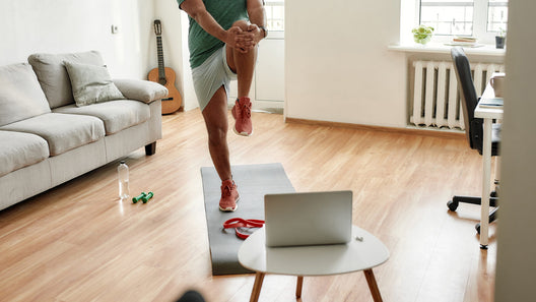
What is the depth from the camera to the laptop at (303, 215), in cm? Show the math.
Opposite edges: (264, 220), (352, 216)
Physical span parallel to the image plane ≈ 30.6 cm
Span in pixels = √((352 − 264)² + (220 − 216)²) = 88 px
Focal length ≈ 570 px
Distance = focal length × physical span ÷ span in pixels = 570 × 30.6 ÷ 88 = 198.2 cm
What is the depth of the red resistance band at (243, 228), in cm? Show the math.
Opposite edges: (223, 223), (262, 226)
Physical span parallel to the image plane ≈ 20.9 cm
Span in pixels = √((262 − 223)² + (226 − 223)²) = 39 px
Distance = focal length × physical span ÷ span in pixels = 570 × 20.9 ÷ 39 = 305.5 cm
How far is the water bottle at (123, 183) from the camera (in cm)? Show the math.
Opposite edges: (123, 160), (123, 200)
Physical span parallel to the image plane ≈ 26.2 cm
Span in pixels = 200 − 160 = 40 px
Distance = focal length × physical span ÷ span in pixels = 570 × 26.2 ÷ 40 = 373.4 cm
